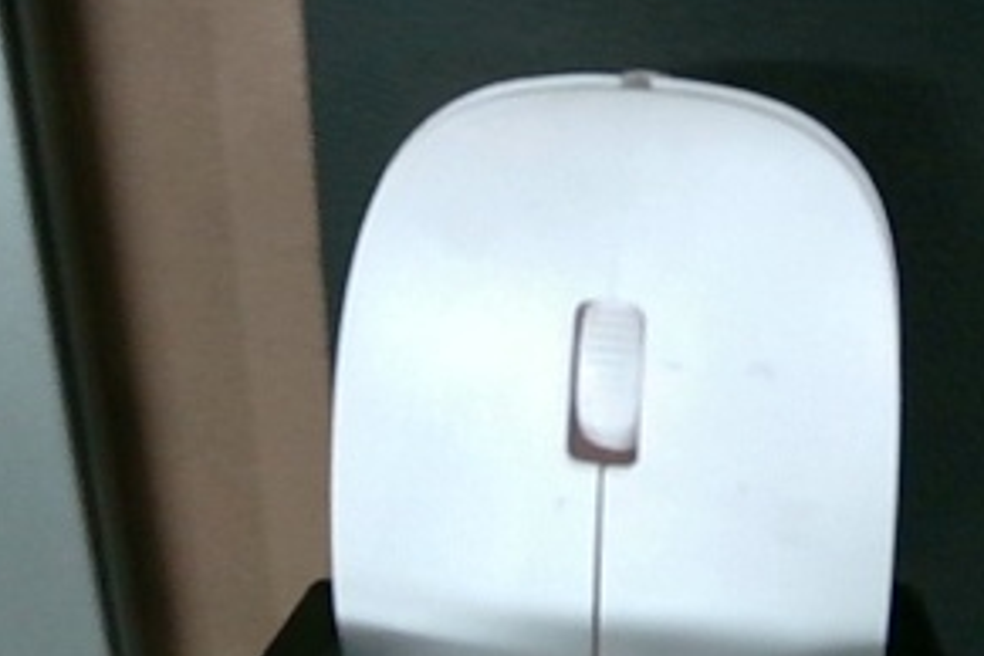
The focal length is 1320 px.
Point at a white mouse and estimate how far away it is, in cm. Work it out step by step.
Position in the image: (620, 434)
Opposite edges: (335, 518), (893, 535)
Apparent span = sqrt((893 - 335)^2 + (535 - 518)^2) = 558 px
Physical span: about 5.4 cm
Distance from the camera = focal length * physical span / apparent span = 1320 * 5.4 / 558 = 12.8 cm
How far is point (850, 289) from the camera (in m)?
0.119
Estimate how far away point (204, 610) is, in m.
0.198
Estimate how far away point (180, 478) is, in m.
0.192
